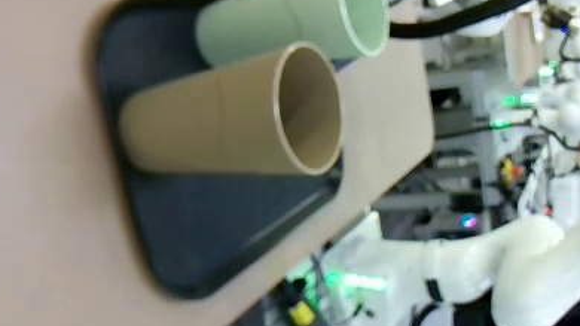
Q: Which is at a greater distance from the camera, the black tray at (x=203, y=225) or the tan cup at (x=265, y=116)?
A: black tray
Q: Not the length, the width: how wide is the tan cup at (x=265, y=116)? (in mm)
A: 71
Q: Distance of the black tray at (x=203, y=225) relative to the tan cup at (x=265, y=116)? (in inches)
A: 7.7
